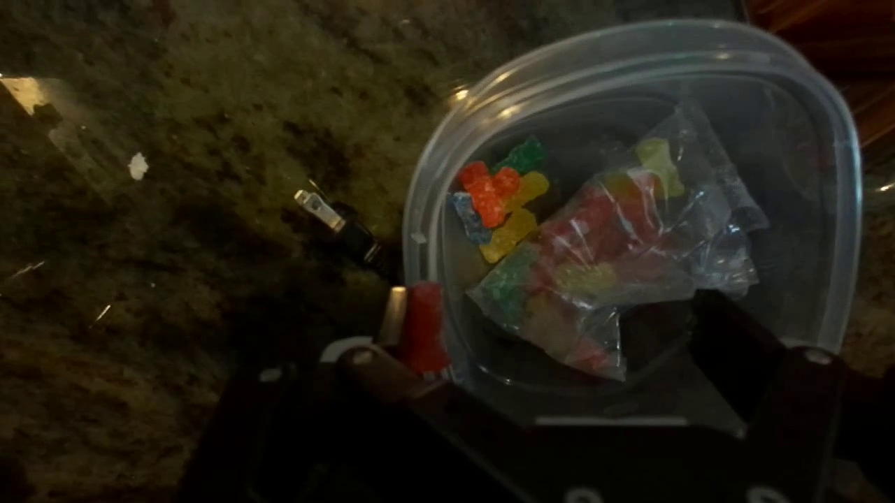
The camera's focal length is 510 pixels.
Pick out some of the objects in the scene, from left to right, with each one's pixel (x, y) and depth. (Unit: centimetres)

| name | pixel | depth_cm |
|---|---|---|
| black usb connector | [358, 242] | 22.3 |
| blue gummy bear | [475, 229] | 23.3 |
| red gummy bear | [487, 202] | 22.5 |
| green gummy bear | [504, 286] | 23.4 |
| red gummy bear | [507, 181] | 22.3 |
| yellow gummy bear | [521, 221] | 23.4 |
| green gummy bear | [528, 156] | 22.5 |
| yellow gummy bear | [534, 184] | 23.0 |
| red gummy bear | [541, 276] | 22.9 |
| yellow gummy bear | [573, 279] | 22.2 |
| red gummy bear | [586, 235] | 22.0 |
| yellow gummy bear | [620, 185] | 21.4 |
| red gummy bear | [640, 221] | 21.2 |
| yellow gummy bear | [654, 154] | 21.0 |
| clear plastic bag | [671, 219] | 20.9 |
| clear plastic container | [787, 133] | 18.3 |

